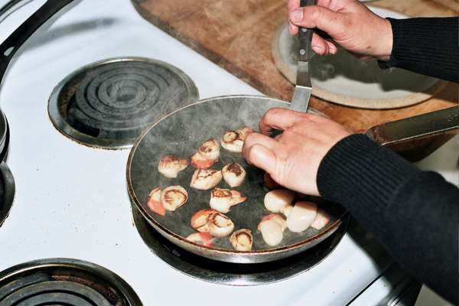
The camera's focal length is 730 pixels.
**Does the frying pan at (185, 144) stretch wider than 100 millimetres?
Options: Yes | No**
Yes

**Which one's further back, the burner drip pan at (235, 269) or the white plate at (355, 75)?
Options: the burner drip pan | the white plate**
the white plate

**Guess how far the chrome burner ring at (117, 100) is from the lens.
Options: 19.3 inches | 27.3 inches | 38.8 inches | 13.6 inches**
38.8 inches

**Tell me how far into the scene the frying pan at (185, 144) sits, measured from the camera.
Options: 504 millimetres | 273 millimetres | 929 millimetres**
929 millimetres

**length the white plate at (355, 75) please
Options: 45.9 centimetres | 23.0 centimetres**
23.0 centimetres

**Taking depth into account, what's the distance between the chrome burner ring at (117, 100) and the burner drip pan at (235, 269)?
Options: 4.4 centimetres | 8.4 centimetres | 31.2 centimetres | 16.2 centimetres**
31.2 centimetres

